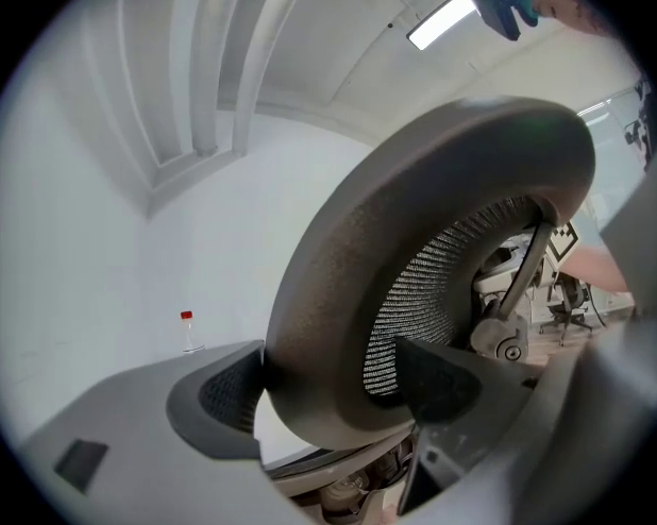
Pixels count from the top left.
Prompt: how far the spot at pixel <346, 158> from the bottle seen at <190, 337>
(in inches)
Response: 62.5 inches.

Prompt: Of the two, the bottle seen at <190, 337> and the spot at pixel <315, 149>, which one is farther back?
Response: The spot at pixel <315, 149>.

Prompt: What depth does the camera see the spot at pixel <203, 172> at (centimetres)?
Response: 73.3 centimetres.

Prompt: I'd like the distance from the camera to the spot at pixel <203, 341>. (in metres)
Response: 0.586 metres.

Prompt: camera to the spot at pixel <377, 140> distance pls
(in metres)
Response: 2.038 metres.

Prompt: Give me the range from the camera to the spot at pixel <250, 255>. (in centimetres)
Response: 77.6 centimetres.

